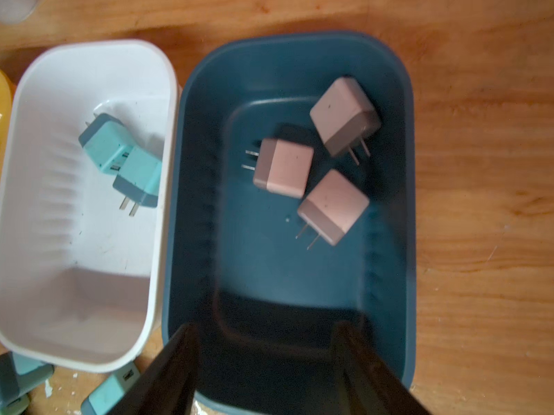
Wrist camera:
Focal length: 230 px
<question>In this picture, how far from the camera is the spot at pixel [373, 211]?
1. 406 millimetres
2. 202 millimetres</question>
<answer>2. 202 millimetres</answer>
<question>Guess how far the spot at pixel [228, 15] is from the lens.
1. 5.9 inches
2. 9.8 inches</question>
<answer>2. 9.8 inches</answer>
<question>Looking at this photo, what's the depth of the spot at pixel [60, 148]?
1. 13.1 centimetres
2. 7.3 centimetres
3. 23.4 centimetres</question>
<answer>3. 23.4 centimetres</answer>
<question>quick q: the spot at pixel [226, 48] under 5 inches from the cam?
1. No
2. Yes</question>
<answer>1. No</answer>
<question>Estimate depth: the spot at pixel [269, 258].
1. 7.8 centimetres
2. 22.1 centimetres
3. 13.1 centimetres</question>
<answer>2. 22.1 centimetres</answer>
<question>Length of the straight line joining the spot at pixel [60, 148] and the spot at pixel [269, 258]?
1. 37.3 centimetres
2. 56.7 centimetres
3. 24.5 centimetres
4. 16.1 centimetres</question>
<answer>3. 24.5 centimetres</answer>
